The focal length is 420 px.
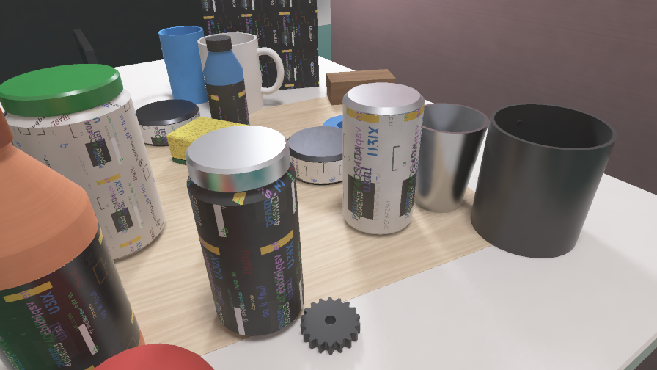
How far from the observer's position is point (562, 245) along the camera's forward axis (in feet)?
1.119

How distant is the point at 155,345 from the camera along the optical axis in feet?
0.679

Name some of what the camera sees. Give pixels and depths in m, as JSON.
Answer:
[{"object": "jar", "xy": [89, 145], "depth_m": 0.297}, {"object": "cup", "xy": [447, 155], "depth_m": 0.361}, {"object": "can", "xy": [164, 119], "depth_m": 0.523}]

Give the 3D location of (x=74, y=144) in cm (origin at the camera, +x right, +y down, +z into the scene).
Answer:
(-17.9, -2.8, 29.2)

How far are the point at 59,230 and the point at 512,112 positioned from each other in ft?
1.145

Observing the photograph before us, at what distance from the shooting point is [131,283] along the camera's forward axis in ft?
1.087

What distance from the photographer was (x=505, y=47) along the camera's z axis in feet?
2.245

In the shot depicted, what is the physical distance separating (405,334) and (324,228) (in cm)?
13.1

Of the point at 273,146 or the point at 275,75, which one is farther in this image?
the point at 275,75

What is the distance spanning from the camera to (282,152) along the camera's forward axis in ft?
0.760

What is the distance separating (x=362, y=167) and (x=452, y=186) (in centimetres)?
9.8

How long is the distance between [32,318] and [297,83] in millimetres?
573

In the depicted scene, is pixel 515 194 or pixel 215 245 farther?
pixel 515 194

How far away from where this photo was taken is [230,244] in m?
0.237

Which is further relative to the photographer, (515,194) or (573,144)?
(573,144)

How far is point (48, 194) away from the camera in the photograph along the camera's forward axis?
196 mm

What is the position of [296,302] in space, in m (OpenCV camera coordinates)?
(-0.022, 0.080, 0.286)

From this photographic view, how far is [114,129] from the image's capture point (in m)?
0.307
